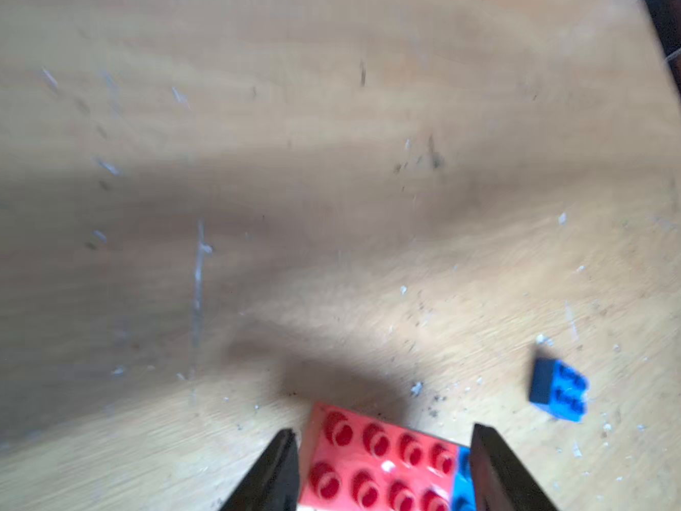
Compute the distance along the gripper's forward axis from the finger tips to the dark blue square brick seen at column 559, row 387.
0.112m forward.

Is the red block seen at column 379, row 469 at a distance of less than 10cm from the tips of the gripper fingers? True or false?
True.

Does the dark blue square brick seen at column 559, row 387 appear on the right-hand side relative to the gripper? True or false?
True.

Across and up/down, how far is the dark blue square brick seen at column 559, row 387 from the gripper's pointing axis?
0.127m right; 0.102m down.

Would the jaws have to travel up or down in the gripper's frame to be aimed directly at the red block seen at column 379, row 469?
Down.

